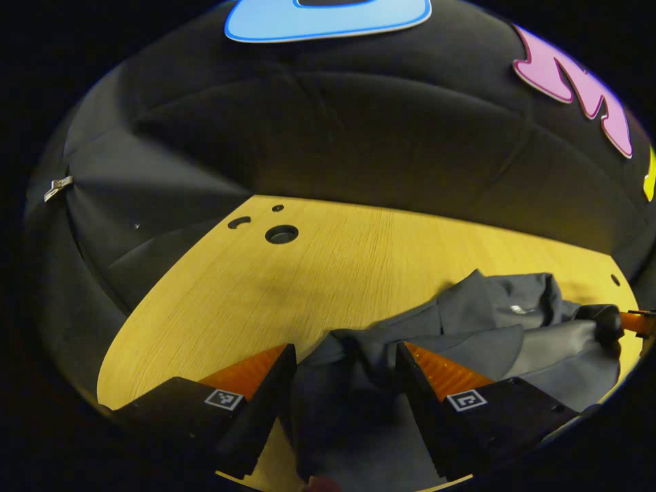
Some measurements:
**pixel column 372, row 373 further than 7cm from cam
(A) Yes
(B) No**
(A) Yes

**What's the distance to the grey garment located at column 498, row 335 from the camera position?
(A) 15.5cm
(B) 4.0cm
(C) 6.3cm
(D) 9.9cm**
(A) 15.5cm

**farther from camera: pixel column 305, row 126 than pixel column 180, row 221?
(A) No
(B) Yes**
(A) No

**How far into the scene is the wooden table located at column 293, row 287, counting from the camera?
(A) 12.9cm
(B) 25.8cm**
(B) 25.8cm

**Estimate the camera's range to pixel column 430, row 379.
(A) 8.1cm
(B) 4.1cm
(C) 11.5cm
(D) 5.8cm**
(A) 8.1cm

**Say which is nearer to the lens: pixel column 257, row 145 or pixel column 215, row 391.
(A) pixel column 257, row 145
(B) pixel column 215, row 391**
(B) pixel column 215, row 391

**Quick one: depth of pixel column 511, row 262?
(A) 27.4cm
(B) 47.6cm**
(A) 27.4cm

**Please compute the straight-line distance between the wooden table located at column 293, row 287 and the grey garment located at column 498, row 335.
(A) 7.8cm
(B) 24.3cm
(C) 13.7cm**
(B) 24.3cm

